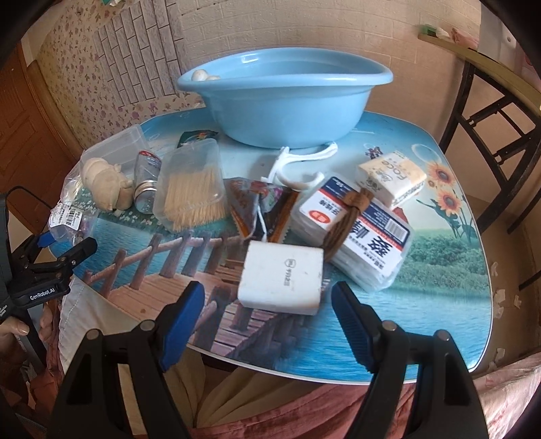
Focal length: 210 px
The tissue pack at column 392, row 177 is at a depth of 15.1 centimetres.
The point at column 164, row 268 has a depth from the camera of 14.9 centimetres.
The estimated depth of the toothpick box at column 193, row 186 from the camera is 15.6 centimetres.
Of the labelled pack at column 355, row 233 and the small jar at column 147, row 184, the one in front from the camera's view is the labelled pack.
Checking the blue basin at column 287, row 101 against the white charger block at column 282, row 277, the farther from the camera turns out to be the blue basin.
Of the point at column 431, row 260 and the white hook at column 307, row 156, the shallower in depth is the point at column 431, row 260.
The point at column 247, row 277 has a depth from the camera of 11.2 centimetres.
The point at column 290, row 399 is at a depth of 11.5 centimetres.
